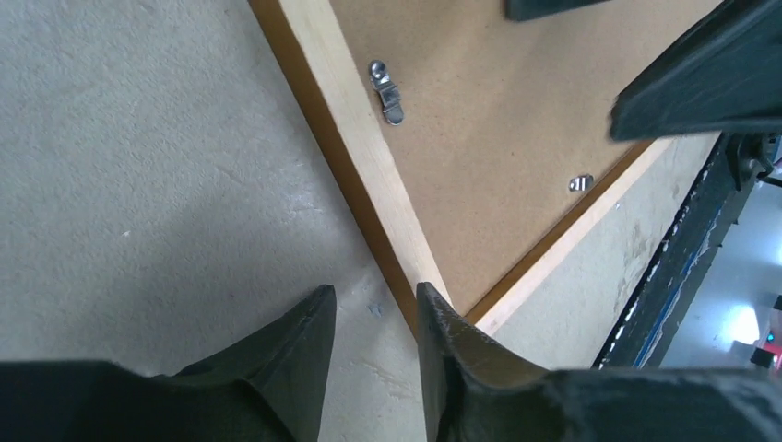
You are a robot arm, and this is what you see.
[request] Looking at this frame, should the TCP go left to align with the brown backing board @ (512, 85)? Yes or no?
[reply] No.
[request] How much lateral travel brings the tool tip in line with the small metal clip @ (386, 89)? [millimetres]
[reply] 4 mm right.
